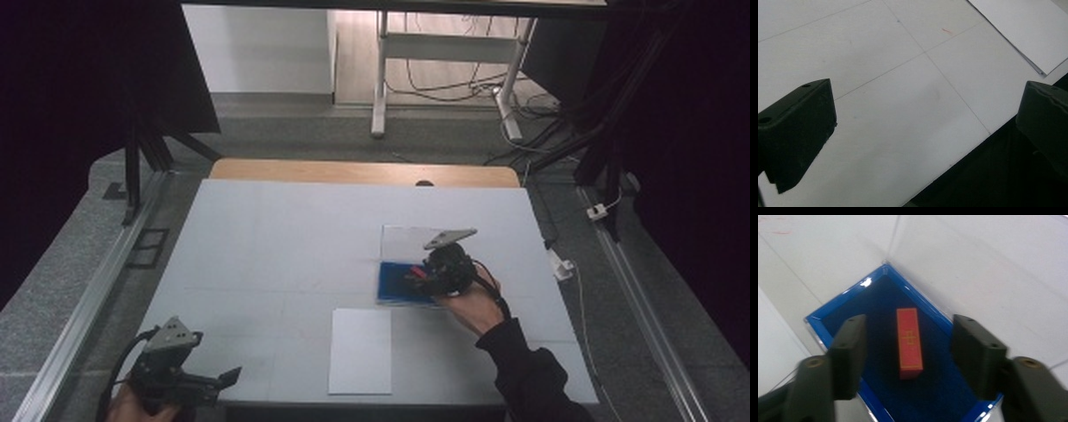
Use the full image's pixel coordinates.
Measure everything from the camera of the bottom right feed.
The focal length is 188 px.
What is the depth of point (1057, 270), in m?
0.17
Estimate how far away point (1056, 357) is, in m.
0.14
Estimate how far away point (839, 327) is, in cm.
14.2
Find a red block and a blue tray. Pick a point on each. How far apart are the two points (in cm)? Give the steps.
Red block: pixel (909, 342), depth ~ 9.4 cm
Blue tray: pixel (839, 314), depth ~ 14.7 cm
Gap across the image ~ 5.2 cm
Depth gap = 14.7 - 9.4 = 5.3 cm
Straight-line distance = sqrt(gap across the image**2 + depth gap**2) = sqrt(5.2**2 + 5.3**2) = 7.4 cm
